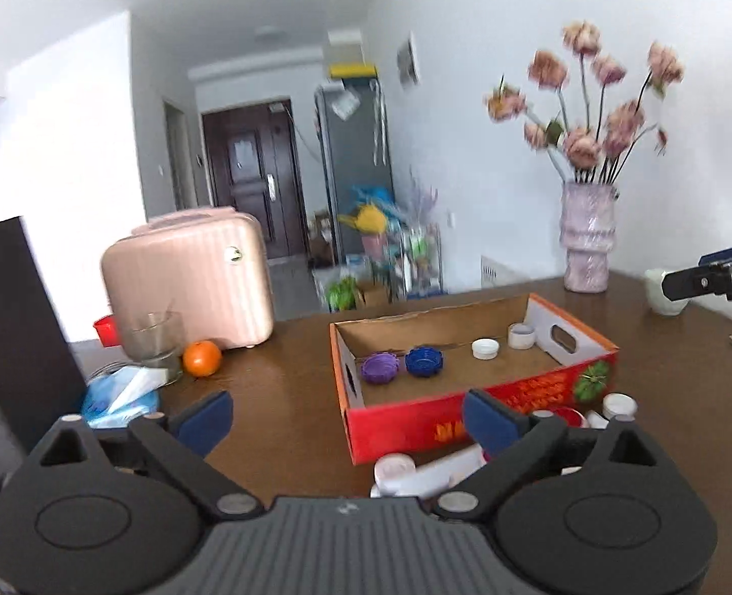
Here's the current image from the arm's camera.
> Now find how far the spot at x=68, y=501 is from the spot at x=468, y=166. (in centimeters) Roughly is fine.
192
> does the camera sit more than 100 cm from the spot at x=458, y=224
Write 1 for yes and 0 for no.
1
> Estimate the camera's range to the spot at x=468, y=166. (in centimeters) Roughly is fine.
175
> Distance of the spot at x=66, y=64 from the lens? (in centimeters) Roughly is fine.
187
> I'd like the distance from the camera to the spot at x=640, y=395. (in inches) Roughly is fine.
15
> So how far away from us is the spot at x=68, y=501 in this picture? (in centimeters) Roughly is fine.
5
